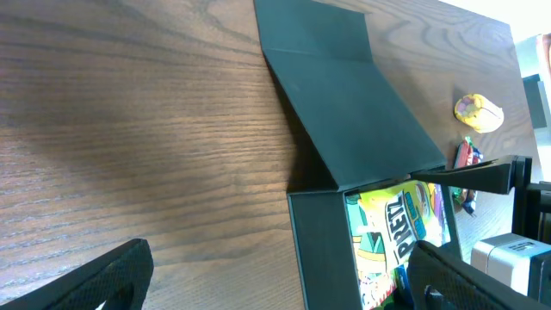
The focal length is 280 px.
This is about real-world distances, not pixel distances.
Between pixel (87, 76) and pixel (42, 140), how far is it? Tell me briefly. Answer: Straight-line distance, pixel (42, 140) to pixel (87, 76): 5.9 centimeters.
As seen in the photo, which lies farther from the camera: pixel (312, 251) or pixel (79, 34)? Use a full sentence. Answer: Of the pair pixel (312, 251) and pixel (79, 34), the one farther out is pixel (312, 251).
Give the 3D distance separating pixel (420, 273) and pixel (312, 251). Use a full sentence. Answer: A straight line from pixel (420, 273) to pixel (312, 251) would be 21.0 centimeters long.
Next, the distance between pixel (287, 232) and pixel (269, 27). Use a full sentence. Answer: Taking depth into account, pixel (287, 232) and pixel (269, 27) are 23.6 centimeters apart.
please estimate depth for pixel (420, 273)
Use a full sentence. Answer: The camera sees pixel (420, 273) at a depth of 8.8 centimeters.
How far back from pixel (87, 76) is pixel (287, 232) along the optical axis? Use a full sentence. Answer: Depth-wise, pixel (287, 232) exceeds pixel (87, 76) by 8.5 centimeters.
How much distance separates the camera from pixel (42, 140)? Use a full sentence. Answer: Relative to the camera, pixel (42, 140) sits at a depth of 19.9 centimeters.
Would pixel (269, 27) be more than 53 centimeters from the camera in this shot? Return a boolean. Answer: false
